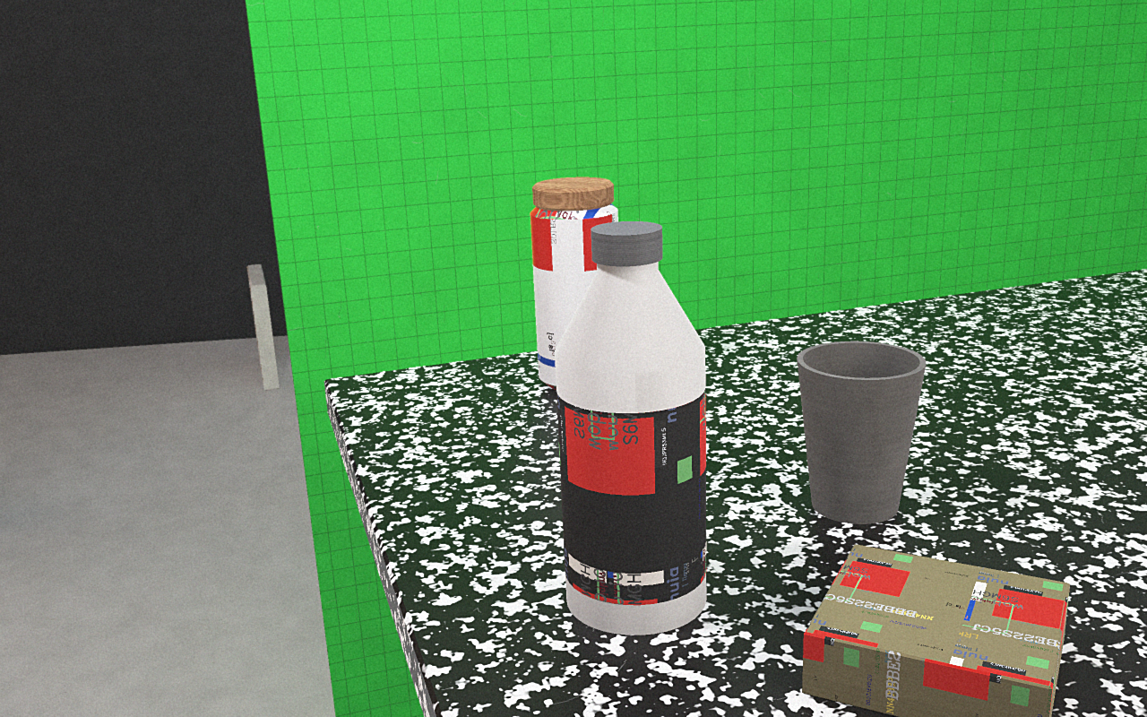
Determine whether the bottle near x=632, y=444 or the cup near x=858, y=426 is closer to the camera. The bottle
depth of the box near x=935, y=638 16.6 inches
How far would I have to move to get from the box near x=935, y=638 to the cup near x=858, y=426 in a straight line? 5.9 inches
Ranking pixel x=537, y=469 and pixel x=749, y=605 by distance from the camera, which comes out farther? Pixel x=537, y=469
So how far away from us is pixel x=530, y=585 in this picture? 20.8 inches
